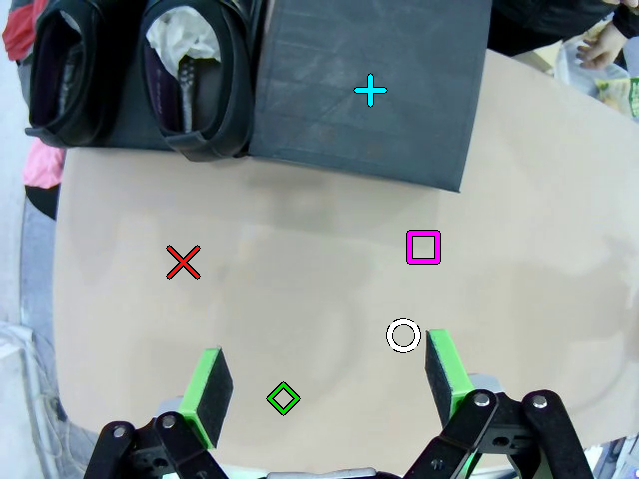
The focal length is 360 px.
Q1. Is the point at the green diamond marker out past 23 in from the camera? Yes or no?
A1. no

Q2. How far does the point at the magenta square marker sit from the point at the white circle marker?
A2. The distance is about 4.2 in.

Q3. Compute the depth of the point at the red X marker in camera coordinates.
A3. It's about 15.3 in away.

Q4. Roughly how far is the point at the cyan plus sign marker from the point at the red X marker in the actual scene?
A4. Around 10.7 in, point to point.

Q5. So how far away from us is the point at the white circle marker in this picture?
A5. Somewhere near 16.4 in.

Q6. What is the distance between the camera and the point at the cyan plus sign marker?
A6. I'd say 12.4 in.

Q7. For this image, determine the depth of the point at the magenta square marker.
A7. The depth is 16.3 in.

